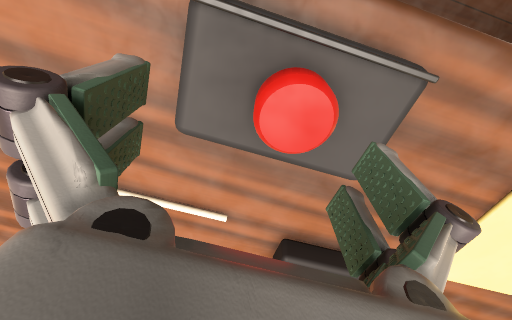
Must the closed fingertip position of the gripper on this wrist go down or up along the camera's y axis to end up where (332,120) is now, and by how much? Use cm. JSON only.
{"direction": "up", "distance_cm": 2.3}

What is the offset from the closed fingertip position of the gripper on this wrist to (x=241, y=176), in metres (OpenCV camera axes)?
(-0.017, 0.028, 0.184)

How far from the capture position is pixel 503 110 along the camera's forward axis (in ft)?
0.825

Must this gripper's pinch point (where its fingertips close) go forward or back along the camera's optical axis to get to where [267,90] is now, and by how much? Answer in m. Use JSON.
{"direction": "forward", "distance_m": 0.048}

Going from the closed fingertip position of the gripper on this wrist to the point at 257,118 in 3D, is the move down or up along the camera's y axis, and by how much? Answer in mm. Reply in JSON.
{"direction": "up", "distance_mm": 25}

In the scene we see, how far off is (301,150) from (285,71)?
63 mm

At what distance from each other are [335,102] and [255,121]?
6.1 cm

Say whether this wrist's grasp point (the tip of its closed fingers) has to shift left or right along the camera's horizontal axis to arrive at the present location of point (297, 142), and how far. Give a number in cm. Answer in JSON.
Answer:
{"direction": "right", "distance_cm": 3.5}

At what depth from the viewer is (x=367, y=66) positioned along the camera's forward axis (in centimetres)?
18.7

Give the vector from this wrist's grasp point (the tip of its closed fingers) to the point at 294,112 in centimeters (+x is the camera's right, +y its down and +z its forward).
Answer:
(3.0, -2.8, 5.0)

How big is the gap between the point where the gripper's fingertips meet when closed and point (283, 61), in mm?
94

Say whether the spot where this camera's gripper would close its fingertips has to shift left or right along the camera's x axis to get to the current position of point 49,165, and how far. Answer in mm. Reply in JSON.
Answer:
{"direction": "left", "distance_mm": 40}

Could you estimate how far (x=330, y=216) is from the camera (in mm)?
141

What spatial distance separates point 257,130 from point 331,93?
6.2cm

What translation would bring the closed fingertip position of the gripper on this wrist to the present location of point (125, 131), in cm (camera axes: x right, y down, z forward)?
(-5.7, -0.6, -1.9)

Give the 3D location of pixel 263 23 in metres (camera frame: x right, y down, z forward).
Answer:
(0.005, -0.096, 0.171)

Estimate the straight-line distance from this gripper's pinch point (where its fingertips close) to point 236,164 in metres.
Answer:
0.176

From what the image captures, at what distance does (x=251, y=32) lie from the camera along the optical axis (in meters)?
0.178

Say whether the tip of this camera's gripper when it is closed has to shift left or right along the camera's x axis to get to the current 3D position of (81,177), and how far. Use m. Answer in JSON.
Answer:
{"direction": "left", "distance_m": 0.031}

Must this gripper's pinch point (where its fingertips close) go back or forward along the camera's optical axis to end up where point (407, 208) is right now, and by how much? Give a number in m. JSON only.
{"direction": "back", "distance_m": 0.036}
